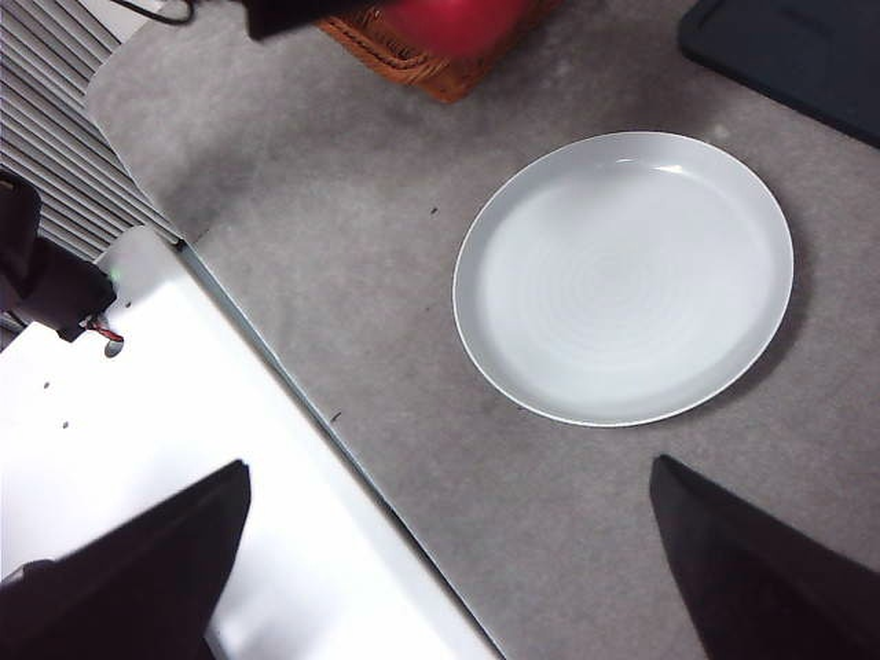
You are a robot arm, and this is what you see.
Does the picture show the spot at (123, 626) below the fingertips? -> Yes.
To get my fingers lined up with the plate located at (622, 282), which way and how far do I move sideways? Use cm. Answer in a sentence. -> Taken left-right from the claw, the plate located at (622, 282) is located 9.9cm right.
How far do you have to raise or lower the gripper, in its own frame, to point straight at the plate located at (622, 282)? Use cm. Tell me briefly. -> Move 3.4cm down.
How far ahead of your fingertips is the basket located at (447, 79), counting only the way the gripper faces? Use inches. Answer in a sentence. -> The basket located at (447, 79) lies ahead of the gripper tips, along the gripper axis, by 14.7in.
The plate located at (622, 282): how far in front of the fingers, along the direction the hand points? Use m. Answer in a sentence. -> Depth-wise, along the approach, the plate located at (622, 282) lies in front of the fingers by 0.242m.
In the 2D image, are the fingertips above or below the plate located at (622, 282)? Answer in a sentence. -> In the 2D image, the fingertips are below the plate located at (622, 282).
